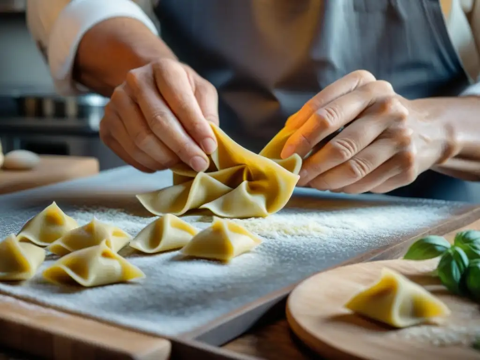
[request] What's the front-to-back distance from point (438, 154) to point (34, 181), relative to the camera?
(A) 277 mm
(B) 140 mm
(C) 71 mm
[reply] (B)
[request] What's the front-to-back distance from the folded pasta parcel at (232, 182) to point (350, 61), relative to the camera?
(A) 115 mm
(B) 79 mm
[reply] (A)
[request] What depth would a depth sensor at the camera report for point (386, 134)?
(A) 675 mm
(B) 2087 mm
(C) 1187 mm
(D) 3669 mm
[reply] (A)
